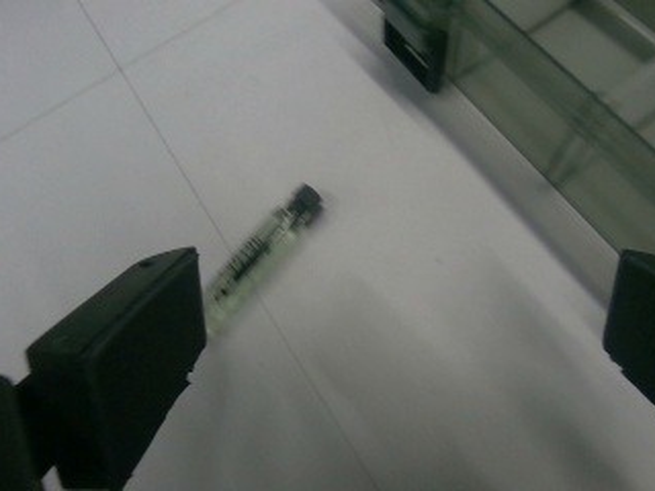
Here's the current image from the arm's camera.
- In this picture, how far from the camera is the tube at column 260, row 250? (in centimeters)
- 13.2 centimeters
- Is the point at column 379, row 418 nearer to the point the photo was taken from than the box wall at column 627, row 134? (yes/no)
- No
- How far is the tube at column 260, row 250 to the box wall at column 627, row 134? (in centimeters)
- 9.6 centimeters
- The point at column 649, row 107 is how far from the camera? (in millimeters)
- 120 millimeters
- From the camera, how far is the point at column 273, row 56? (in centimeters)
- 16.2 centimeters
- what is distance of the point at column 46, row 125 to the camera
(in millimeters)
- 168 millimeters
